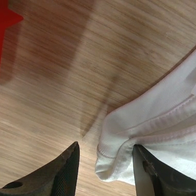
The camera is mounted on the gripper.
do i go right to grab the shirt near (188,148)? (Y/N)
Y.
